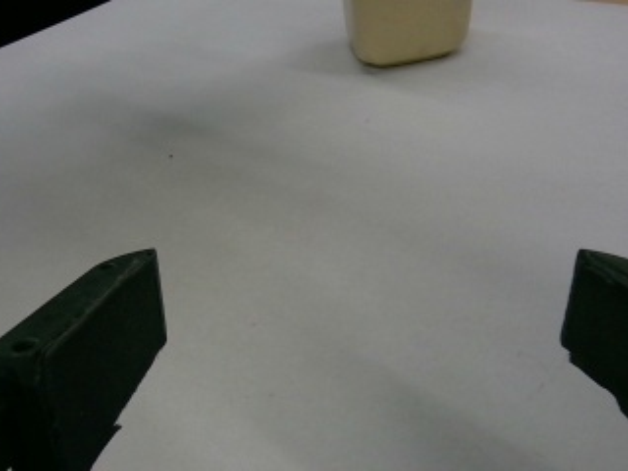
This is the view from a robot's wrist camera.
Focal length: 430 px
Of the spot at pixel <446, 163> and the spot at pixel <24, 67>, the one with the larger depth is the spot at pixel <24, 67>.
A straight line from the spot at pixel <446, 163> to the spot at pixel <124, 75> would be 300mm long.
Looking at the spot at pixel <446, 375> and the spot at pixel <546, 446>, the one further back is the spot at pixel <446, 375>.
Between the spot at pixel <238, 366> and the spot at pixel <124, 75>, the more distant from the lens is the spot at pixel <124, 75>.
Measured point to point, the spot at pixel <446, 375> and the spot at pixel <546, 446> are 35mm apart.
